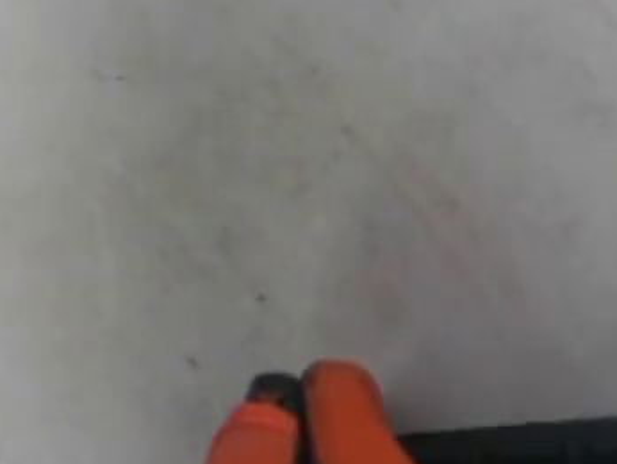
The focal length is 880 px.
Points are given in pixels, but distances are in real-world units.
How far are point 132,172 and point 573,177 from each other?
7.0 centimetres

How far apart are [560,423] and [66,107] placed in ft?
0.31

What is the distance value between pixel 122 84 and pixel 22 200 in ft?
0.10

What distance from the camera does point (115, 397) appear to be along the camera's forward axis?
156mm

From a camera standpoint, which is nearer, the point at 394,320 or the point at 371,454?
the point at 371,454

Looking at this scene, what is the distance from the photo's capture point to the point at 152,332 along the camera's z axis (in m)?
0.15

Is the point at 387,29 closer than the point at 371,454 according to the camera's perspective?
No

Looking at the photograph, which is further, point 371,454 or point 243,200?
point 243,200

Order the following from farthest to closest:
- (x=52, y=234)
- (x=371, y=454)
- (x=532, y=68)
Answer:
(x=52, y=234), (x=532, y=68), (x=371, y=454)

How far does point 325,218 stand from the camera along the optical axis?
0.14 m

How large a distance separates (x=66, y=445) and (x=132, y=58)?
0.07 metres

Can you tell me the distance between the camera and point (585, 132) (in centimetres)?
12.4

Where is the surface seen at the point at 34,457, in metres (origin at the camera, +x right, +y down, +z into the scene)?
(-0.051, 0.042, 0.164)

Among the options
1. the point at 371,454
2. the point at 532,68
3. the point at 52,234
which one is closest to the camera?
the point at 371,454

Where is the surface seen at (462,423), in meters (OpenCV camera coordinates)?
(0.024, 0.030, 0.138)

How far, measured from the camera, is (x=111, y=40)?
14.1cm

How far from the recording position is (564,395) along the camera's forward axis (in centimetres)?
13.3

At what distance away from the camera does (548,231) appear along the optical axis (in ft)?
0.42

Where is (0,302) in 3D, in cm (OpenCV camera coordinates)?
(-5.5, 1.3, 15.9)

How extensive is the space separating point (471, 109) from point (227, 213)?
42 mm

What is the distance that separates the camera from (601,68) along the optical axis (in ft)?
0.40

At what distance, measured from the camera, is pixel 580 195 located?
126mm
